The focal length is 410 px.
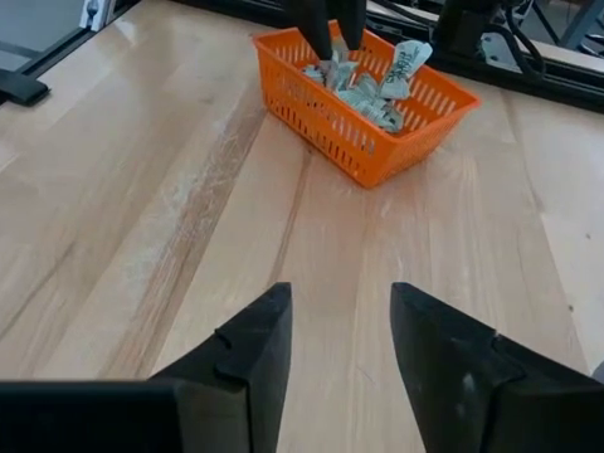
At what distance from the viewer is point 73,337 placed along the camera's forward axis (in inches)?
7.56

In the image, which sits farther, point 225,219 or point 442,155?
point 442,155

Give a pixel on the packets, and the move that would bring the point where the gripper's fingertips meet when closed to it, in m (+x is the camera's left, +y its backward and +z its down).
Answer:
(366, 88), offset (-0.046, -0.244, -0.138)

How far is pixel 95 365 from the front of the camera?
186 mm

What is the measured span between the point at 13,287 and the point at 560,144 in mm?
466

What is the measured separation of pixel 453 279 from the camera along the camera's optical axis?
0.261m

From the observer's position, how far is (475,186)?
33.2 cm

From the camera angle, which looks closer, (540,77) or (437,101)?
(437,101)

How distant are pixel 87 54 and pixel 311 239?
27.1 centimetres

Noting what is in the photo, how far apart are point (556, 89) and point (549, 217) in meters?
0.220

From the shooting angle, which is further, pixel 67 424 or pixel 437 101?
pixel 437 101

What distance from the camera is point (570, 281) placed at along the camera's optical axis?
280mm

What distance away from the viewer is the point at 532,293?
0.872ft

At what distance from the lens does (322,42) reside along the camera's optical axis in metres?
0.275

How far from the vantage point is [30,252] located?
219 mm

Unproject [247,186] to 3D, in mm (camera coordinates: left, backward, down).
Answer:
(38, -283, -27)

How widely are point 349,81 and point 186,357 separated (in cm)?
32.4

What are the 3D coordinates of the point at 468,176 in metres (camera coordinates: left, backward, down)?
(-0.139, -0.340, -0.041)
